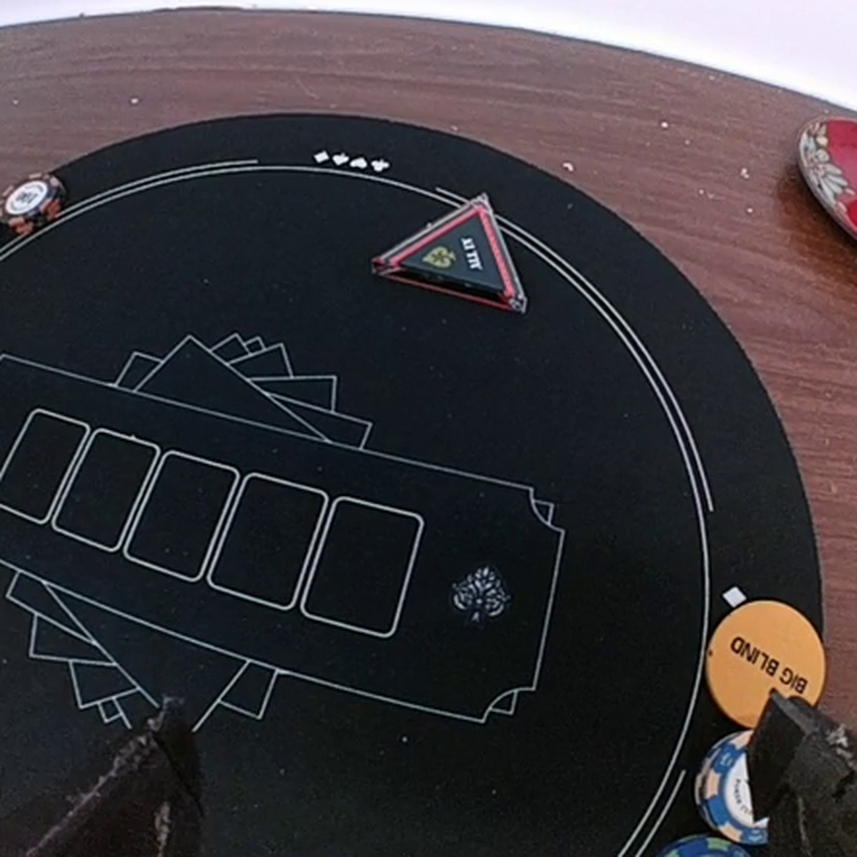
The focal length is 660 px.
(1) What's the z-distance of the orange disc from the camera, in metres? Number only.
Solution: 0.206
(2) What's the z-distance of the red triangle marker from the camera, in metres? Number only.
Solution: 0.289
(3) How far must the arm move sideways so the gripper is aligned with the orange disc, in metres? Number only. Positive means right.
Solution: 0.103
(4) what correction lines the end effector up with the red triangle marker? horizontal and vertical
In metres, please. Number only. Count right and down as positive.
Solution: (-0.010, -0.028)
